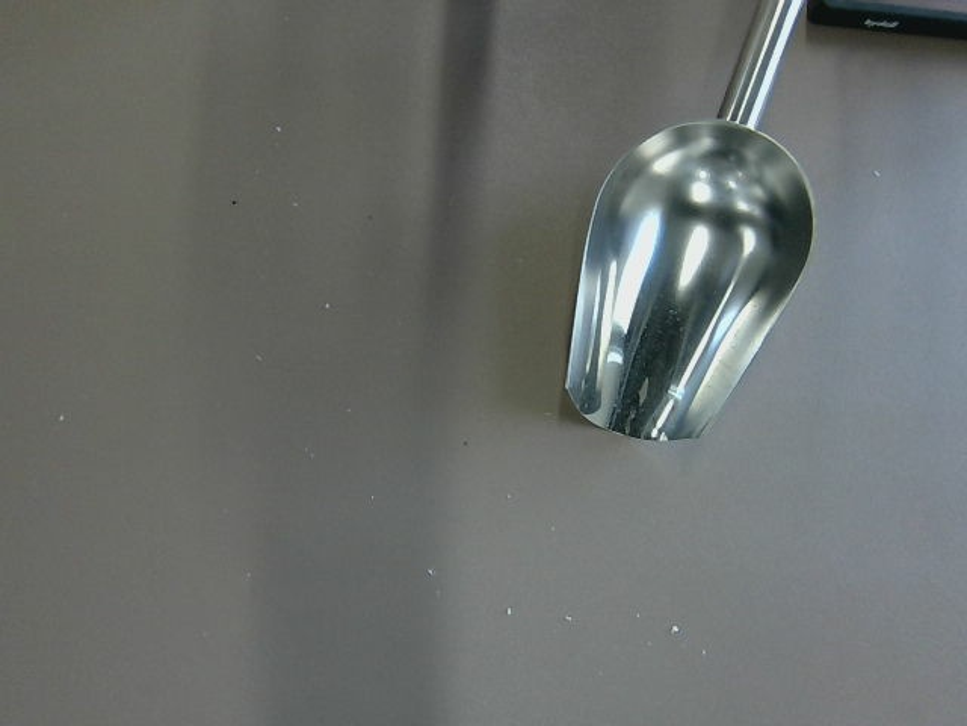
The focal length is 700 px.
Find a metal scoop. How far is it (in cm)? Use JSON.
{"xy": [695, 289], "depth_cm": 32.1}
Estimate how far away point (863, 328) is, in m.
0.34
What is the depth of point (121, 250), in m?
0.35
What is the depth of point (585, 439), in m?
0.34
